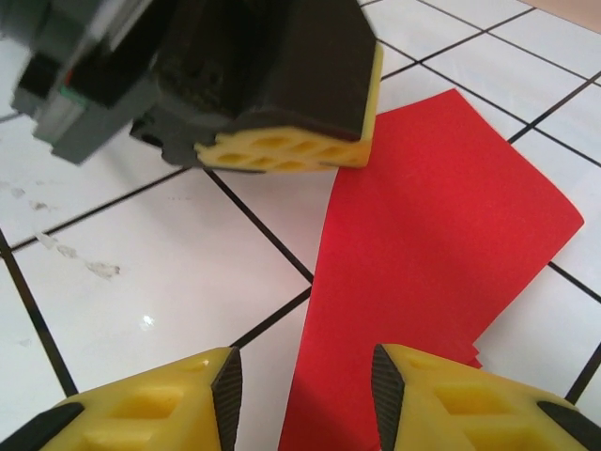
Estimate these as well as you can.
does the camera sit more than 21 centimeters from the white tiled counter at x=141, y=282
No.

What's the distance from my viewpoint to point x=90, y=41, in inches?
2.8 inches.

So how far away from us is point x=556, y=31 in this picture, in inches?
13.8 inches.

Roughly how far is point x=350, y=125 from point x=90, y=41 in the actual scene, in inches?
2.4 inches.

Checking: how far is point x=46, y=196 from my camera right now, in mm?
187 millimeters.

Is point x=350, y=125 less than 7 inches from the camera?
Yes.

